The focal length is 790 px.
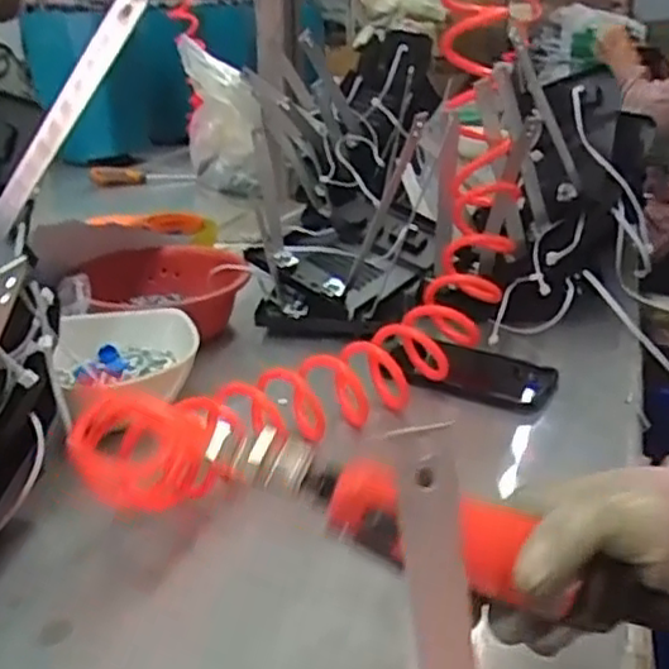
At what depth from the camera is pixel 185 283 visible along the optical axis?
97.0cm

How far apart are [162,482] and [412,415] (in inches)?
10.91

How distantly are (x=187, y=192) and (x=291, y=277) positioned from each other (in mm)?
811

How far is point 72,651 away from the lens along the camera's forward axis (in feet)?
1.539

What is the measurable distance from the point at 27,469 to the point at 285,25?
1155 mm

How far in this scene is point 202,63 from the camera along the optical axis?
152.4 cm

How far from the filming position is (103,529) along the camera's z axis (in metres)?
0.569

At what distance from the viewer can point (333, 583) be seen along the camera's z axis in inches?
18.91

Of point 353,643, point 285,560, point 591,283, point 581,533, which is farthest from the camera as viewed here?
point 591,283

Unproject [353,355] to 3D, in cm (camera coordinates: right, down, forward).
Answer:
(1.6, 1.8, 67.5)

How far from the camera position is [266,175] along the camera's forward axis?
3.078 ft

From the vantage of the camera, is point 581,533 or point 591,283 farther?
point 591,283

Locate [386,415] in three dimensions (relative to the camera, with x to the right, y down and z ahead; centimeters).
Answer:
(4.6, 7.1, 70.3)

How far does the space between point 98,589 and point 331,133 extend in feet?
2.549

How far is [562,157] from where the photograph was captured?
0.872 meters

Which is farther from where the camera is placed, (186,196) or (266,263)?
(186,196)

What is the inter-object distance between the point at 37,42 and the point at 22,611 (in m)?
2.149

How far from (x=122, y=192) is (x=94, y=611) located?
1.253m

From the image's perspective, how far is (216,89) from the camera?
1.453 m

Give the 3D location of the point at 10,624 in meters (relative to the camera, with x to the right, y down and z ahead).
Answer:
(-0.195, 0.174, 0.494)

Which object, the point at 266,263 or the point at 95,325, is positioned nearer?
the point at 95,325

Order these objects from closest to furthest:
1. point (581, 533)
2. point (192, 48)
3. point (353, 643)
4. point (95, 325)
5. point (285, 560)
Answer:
point (581, 533)
point (353, 643)
point (285, 560)
point (95, 325)
point (192, 48)

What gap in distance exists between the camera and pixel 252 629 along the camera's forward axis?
46.9 cm
